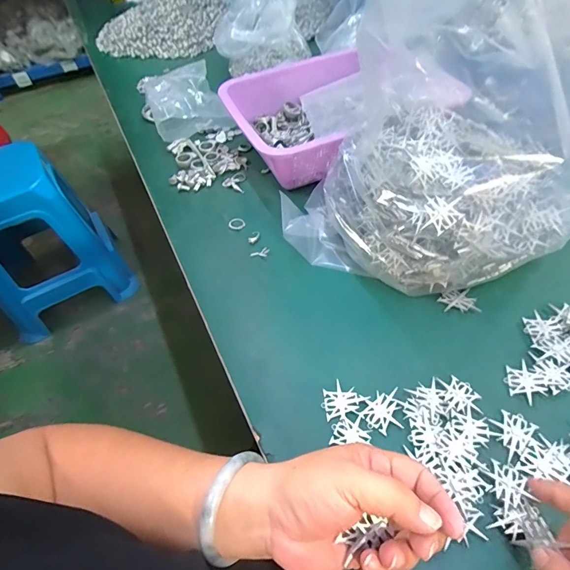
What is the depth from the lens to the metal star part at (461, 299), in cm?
38.7
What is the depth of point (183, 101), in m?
0.603
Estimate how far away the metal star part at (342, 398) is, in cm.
33.1
